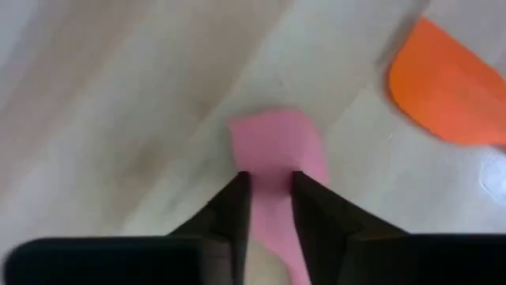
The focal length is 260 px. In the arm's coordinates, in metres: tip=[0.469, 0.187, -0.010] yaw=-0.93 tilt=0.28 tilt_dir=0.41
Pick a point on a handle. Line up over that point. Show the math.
Handle: at (272, 190)
Where the gripper would land: (276, 184)
Gap right in the picture ~ -0.003 m
Gap up in the picture ~ 0.000 m
Picture right, in the arm's axes = (cos(yaw), sin(yaw)) = (cos(-0.93), sin(-0.93)) = (0.598, -0.802)
Picture up, in the arm's axes = (-sin(yaw), cos(yaw)) = (0.802, 0.598)
Move = gap right * picture right + gap up * picture up = -0.003 * (0.598, -0.802) + 0.000 * (0.802, 0.598) = (-0.002, 0.002) m
New position = tip + move = (0.469, 0.187) + (-0.002, 0.002) = (0.467, 0.189) m
Distance to move = sqrt((-0.002)**2 + 0.002**2) = 0.003 m
Lined up before the move (within 0.02 m)? 0.003 < 0.02, so yes
